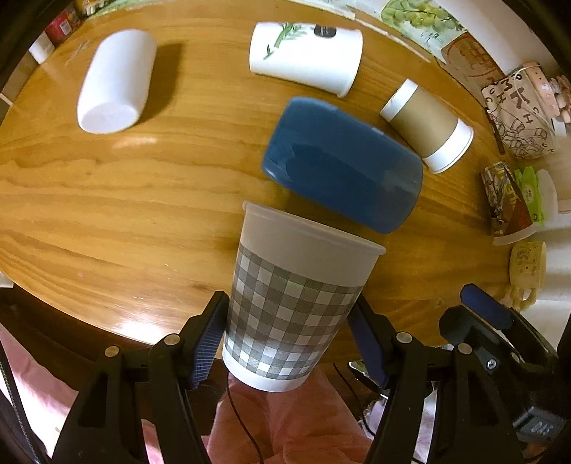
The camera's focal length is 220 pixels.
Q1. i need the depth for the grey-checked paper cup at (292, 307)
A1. approx. 7.6 centimeters

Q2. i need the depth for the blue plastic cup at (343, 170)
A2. approx. 12.3 centimeters

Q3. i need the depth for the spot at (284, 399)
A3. approx. 34.0 centimeters

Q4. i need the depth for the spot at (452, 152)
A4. approx. 15.0 centimeters

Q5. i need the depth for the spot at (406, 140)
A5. approx. 18.7 centimeters

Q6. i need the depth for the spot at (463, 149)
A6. approx. 14.3 centimeters

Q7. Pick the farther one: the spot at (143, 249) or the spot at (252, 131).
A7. the spot at (252, 131)

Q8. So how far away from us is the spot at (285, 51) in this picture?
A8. approx. 12.8 centimeters

